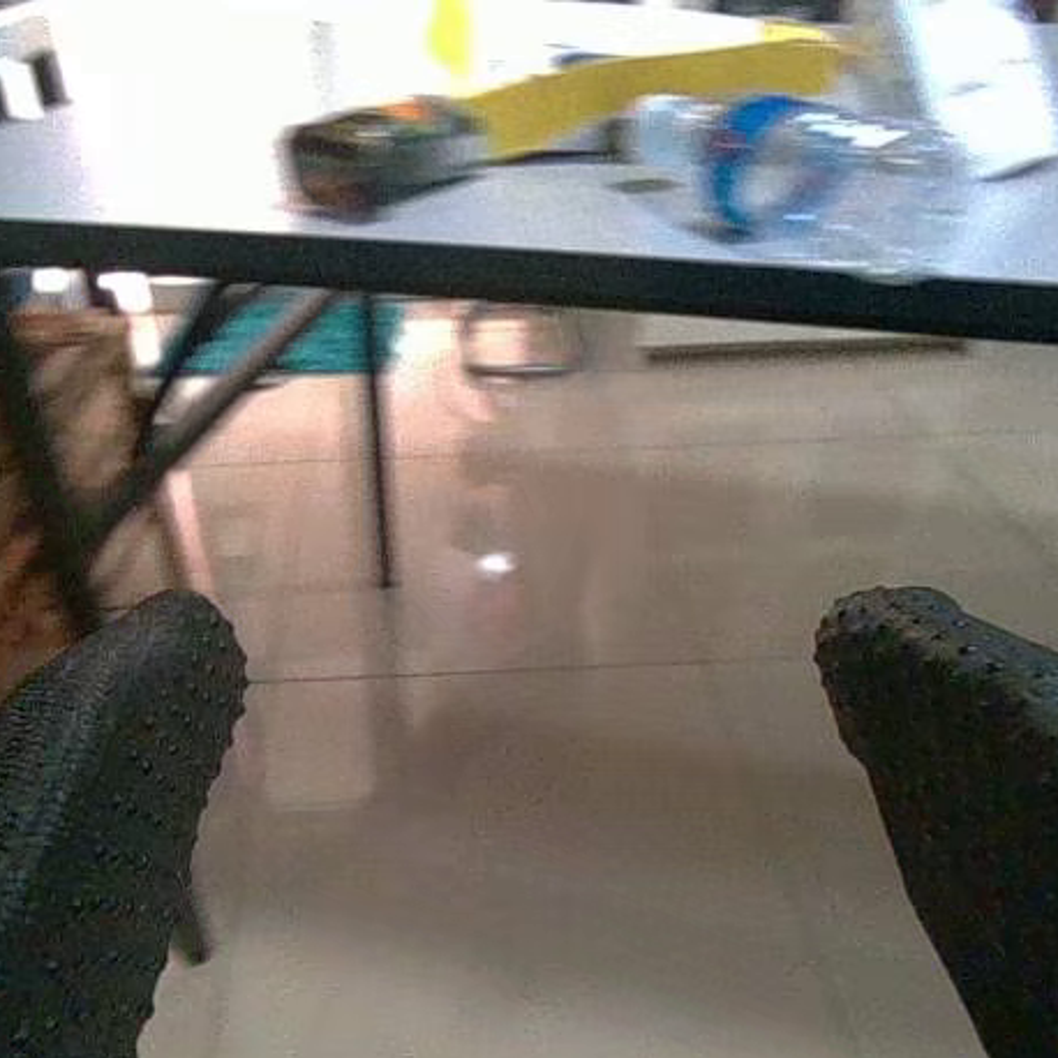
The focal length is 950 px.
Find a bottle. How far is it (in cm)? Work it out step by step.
Location: (791, 179)
Opposite edges: (777, 259), (808, 102)
Apparent size = sqrt((808 - 777)**2 + (259 - 102)**2) = 160 px
Real size ~ 5.7 cm
Depth = focal length * real size / apparent size = 950 * 5.7 / 160 = 33.8 cm
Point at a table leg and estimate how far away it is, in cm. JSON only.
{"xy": [370, 340], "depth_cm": 101.7}
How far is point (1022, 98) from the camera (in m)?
0.41
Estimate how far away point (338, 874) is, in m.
0.88
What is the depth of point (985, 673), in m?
0.07
